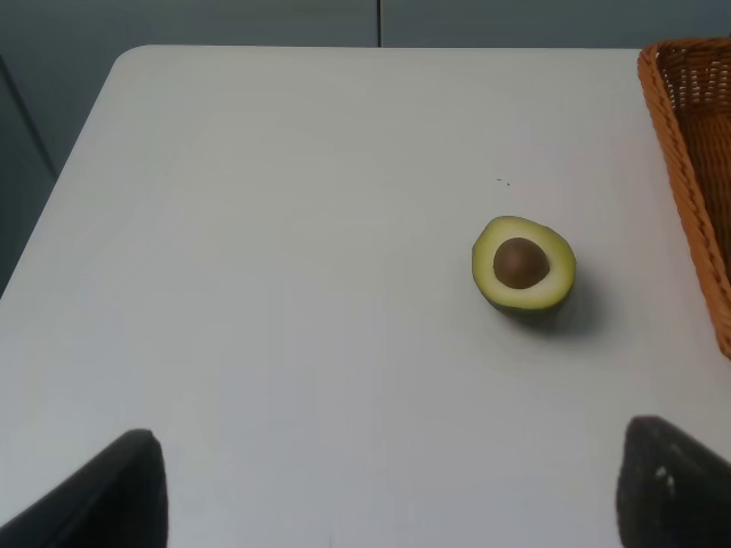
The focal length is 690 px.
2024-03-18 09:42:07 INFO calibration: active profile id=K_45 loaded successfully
[request] Of the two, the spot at (700, 301) and the spot at (372, 89), which one is farther back?
[reply] The spot at (372, 89).
[request] Depth reading at the spot at (501, 325)? Use cm.
[reply] 44 cm.
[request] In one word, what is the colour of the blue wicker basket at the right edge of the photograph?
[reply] Brown
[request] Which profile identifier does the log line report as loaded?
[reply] The log line reports the profile identifier K_45.
[request] How far is the avocado @ (524, 263) from where the picture was taken? Use cm.
[reply] 41 cm.
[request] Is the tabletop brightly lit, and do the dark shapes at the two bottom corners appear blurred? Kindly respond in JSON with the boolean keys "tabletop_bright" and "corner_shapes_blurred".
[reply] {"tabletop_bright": true, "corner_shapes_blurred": true}
[request] Tell me the distance from the viewpoint to the spot at (533, 188). Use cm.
[reply] 52 cm.
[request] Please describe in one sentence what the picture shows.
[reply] The picture shows a halved avocado with its stone resting on a white table, with part of a brown wicker basket at the right edge and dark, blurred gripper fingers at the bottom corners.
